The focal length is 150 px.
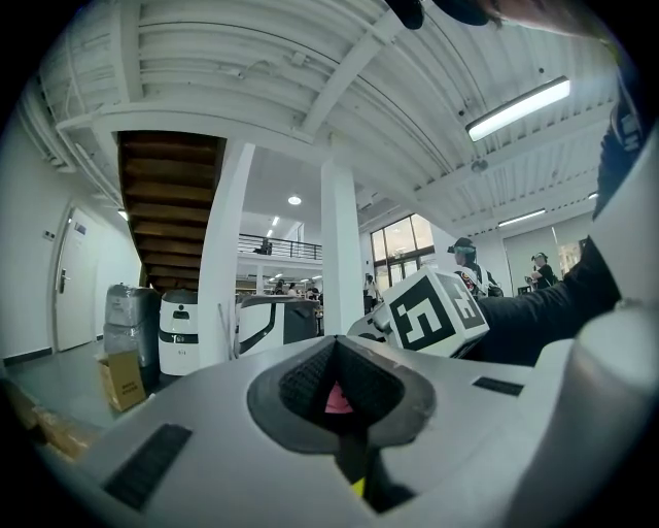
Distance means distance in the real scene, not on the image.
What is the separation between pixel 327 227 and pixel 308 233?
6.428 m

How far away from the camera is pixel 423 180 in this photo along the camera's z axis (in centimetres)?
201.8

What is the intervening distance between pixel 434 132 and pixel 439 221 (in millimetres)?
1983

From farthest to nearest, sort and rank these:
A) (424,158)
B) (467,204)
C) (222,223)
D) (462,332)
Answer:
(467,204)
(424,158)
(222,223)
(462,332)

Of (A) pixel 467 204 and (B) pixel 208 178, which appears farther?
(A) pixel 467 204

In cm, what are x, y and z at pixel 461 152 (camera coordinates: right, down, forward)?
(161.8, -133.4, 136.8)

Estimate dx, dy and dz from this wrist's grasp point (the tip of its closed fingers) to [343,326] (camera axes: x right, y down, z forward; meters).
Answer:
(0.067, 0.400, 0.882)

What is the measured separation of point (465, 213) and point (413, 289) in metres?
4.143

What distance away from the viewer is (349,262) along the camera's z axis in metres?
1.129

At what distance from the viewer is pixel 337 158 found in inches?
52.18

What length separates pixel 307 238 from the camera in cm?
750.7

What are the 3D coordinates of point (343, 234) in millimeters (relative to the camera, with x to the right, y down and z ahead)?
(84, -182, 1155)

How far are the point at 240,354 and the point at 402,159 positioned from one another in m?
2.699

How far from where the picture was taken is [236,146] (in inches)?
41.13

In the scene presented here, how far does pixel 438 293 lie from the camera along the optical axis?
0.352 feet

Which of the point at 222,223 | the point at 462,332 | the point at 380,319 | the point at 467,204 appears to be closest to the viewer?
the point at 462,332

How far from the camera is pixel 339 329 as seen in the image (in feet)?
3.296

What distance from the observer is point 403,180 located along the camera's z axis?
201.8 centimetres

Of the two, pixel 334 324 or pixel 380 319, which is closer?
pixel 380 319

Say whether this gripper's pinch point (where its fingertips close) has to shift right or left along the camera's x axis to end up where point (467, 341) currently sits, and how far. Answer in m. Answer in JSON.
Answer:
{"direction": "right", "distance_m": 0.087}

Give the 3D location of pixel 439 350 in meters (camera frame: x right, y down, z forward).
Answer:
(0.080, 0.069, 0.093)

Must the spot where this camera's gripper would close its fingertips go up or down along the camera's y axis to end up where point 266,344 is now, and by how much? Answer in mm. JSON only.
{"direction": "down", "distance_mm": 648}

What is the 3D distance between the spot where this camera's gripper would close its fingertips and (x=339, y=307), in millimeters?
956

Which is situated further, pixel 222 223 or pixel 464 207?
pixel 464 207

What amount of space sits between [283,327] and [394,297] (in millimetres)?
1284

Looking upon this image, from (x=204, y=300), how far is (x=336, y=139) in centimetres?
181.7

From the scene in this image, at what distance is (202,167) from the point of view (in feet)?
4.020
